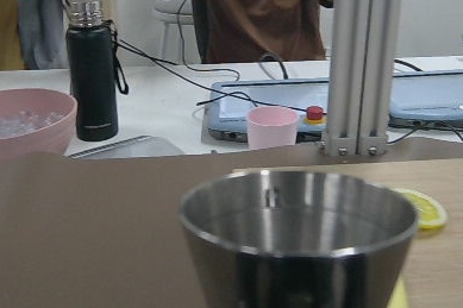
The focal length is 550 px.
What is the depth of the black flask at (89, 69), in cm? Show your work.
True size ≈ 6.5 cm
Edge pixels: (70, 71), (113, 67)
Apparent size = √((113 − 70)² + (71 − 67)²) = 43 px
Distance from the camera = focal length × true size ÷ apparent size = 550 × 6.5 ÷ 43 = 83.1 cm
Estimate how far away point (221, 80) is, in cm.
118.6
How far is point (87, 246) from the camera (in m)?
0.465
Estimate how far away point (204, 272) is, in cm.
19.0
